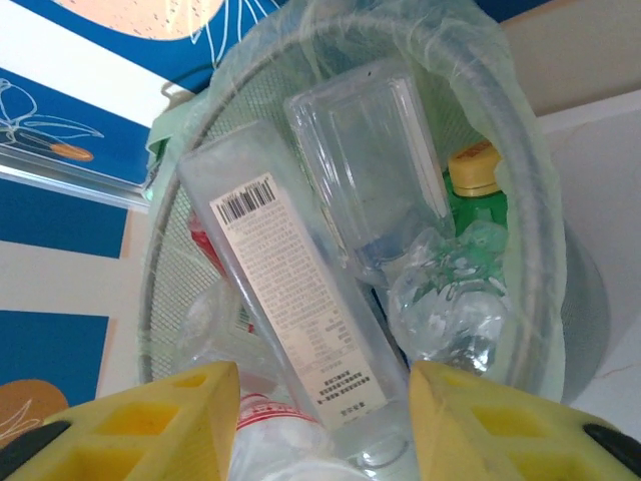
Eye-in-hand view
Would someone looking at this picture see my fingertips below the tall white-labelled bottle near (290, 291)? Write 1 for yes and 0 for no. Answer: 1
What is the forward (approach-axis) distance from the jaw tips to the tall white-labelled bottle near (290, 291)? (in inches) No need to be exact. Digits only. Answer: 3
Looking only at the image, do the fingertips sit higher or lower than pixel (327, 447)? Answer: higher
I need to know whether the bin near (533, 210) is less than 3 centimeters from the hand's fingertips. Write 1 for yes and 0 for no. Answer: 0
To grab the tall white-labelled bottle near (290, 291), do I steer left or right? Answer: left
